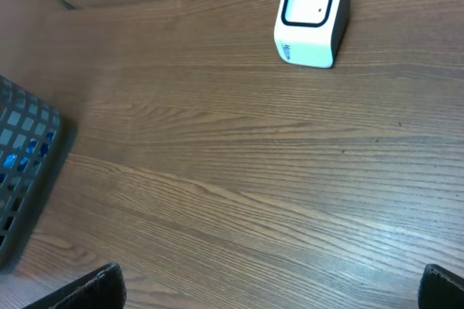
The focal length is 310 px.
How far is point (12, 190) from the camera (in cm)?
53.6
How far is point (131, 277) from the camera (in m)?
0.482
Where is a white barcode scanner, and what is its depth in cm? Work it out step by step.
Position in the image: (312, 23)
Edge pixels: (274, 33), (343, 33)
Apparent span = 343 - 274 = 69 px
True span ~ 10.1 cm
Depth = focal length * true span / apparent span = 310 * 10.1 / 69 = 45.4 cm
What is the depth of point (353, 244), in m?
0.375
